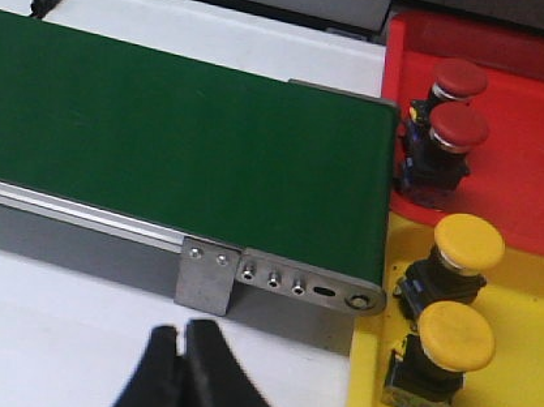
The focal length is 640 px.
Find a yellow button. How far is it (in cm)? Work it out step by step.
Position in the image: (458, 337)
Endpoints: (420, 336), (492, 336)
Size in pixels = 492 - 420 = 72 px
Physical size ~ 3.5 cm
Depth = focal length * physical size / size in pixels = 640 * 3.5 / 72 = 31.1 cm
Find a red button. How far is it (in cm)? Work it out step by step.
Position in the image: (461, 78)
Endpoints: (435, 78), (485, 78)
Size in pixels = 485 - 435 = 50 px
Physical size ~ 3.5 cm
Depth = focal length * physical size / size in pixels = 640 * 3.5 / 50 = 44.8 cm
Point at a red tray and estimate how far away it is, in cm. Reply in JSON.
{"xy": [532, 183], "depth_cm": 49.4}
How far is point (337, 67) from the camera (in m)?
0.57
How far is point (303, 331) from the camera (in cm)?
40.0
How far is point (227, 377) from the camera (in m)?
0.09
